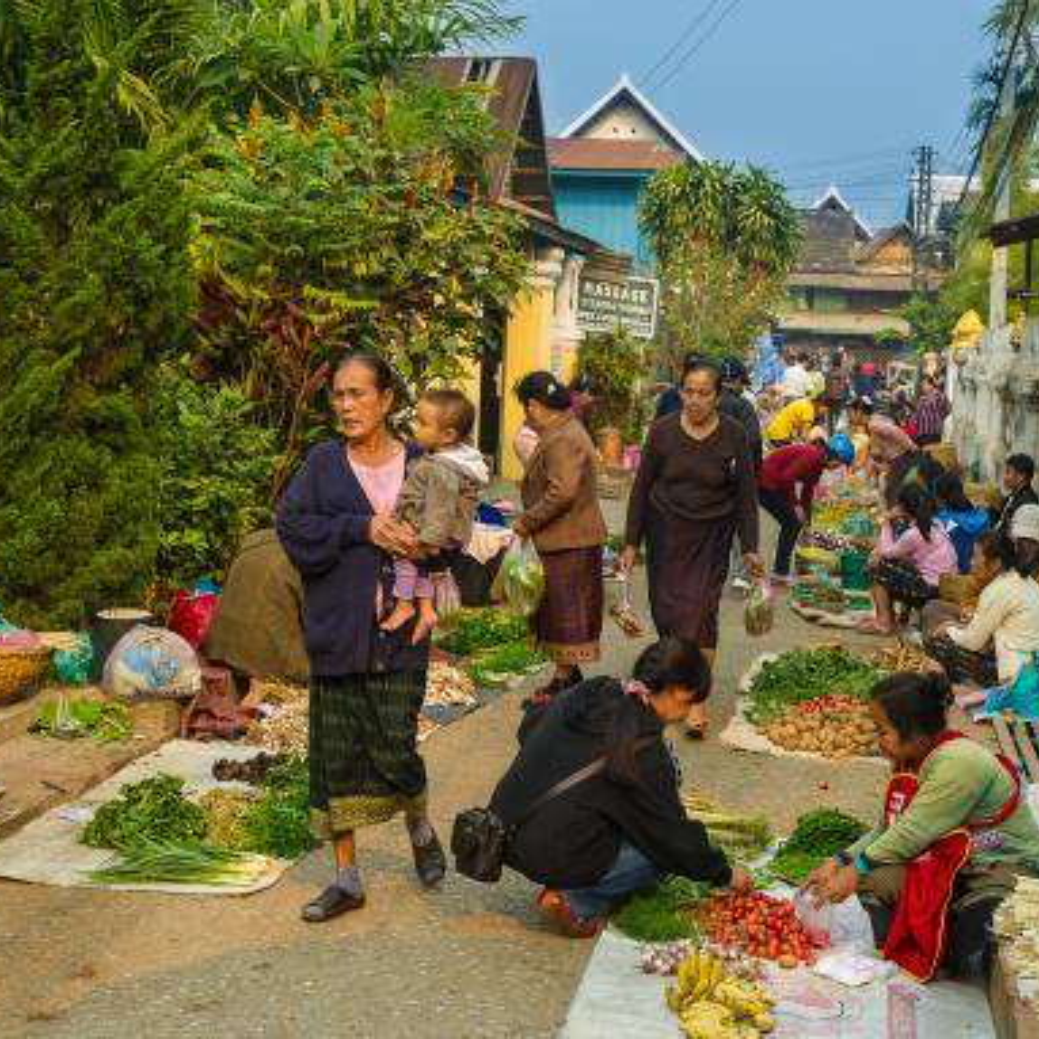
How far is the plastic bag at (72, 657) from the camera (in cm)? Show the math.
Opposite edges: (76, 633), (76, 685)
Real size ≈ 26.6 cm
Apparent size = 685 − 633 = 52 px
Focal length ≈ 1660 px
Distance = focal length × real size / apparent size = 1660 × 26.6 / 52 = 849.2 cm
